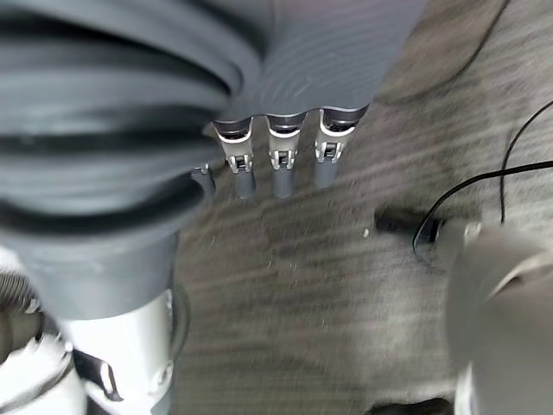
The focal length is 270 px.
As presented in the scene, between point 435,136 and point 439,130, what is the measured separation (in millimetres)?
11

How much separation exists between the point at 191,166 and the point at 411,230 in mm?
613

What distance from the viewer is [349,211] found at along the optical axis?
2.052ft

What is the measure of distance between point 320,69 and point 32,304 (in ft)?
0.984

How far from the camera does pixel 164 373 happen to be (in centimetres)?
8.7

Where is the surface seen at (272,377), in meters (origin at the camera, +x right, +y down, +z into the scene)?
(0.029, 0.458, 0.800)

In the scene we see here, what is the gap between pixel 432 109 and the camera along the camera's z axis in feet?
1.726

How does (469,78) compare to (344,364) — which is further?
(344,364)

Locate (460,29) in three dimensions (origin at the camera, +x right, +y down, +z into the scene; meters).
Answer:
(0.356, -0.345, 0.486)

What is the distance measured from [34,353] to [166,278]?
21.7cm

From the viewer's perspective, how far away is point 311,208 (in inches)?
26.10

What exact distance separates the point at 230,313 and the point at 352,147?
0.579m

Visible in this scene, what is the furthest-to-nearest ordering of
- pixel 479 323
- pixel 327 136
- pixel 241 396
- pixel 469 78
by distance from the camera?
pixel 241 396
pixel 469 78
pixel 479 323
pixel 327 136

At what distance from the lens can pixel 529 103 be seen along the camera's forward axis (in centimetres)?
46.6

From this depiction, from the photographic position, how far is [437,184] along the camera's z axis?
545 mm

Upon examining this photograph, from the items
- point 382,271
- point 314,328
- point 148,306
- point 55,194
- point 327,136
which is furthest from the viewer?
point 314,328

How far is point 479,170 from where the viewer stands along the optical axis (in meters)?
0.513

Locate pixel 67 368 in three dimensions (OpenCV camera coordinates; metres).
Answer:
(-0.153, 0.116, 0.214)

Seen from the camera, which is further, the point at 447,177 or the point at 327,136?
the point at 447,177

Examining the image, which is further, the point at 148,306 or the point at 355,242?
the point at 355,242

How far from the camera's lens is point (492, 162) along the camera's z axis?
1.650 feet

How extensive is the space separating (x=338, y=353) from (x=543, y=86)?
2.242 ft

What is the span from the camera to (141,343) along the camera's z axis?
0.235ft
